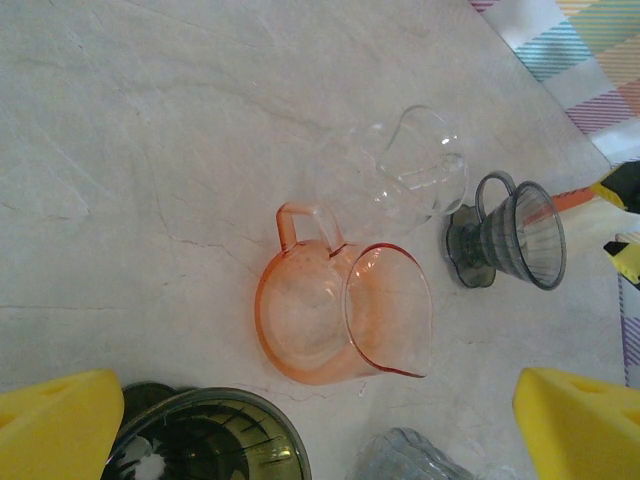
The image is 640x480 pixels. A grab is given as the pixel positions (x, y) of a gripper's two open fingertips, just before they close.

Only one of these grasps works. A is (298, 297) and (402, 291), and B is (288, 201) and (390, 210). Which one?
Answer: A

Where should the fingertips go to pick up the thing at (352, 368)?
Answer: [[297, 302], [403, 288]]

